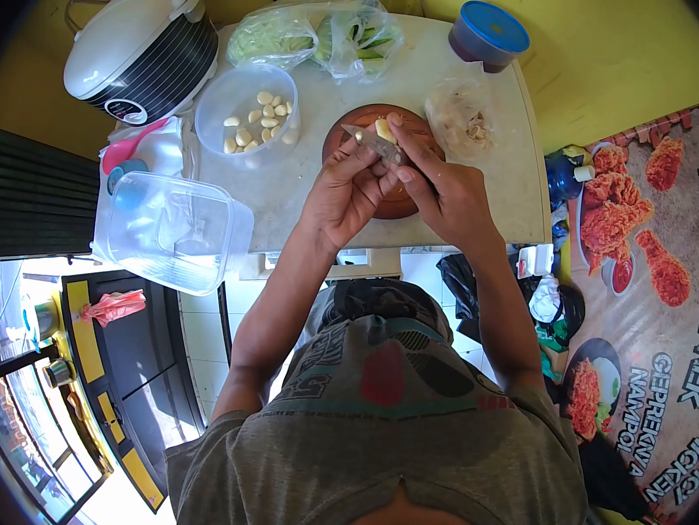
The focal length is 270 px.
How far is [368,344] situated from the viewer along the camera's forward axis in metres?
0.307

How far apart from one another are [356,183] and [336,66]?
206 mm

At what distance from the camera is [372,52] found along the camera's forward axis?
0.362 m

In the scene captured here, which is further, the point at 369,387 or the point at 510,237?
the point at 510,237

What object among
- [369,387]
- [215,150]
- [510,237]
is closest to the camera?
[369,387]

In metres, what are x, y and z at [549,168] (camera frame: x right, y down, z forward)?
(1.084, -0.507, 1.096)

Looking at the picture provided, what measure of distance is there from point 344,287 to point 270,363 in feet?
0.638

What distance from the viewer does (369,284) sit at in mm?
498

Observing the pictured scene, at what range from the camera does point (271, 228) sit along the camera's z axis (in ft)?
1.333

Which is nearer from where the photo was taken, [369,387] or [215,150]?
[369,387]

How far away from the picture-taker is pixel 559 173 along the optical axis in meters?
1.072

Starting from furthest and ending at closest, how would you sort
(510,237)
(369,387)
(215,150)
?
(510,237), (215,150), (369,387)

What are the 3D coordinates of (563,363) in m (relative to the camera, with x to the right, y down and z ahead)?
(1.284, 0.620, 1.154)

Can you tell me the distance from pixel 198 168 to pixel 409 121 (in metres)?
0.359

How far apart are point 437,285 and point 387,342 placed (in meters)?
1.115

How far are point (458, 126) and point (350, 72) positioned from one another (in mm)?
198

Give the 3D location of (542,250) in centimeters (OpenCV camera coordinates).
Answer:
(107.1, -6.3, 120.8)

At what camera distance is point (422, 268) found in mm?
1276

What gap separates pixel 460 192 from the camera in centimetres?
22.1

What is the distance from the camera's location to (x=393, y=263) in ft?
1.444

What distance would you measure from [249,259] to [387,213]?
0.234 m

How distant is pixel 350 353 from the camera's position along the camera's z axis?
11.40 inches
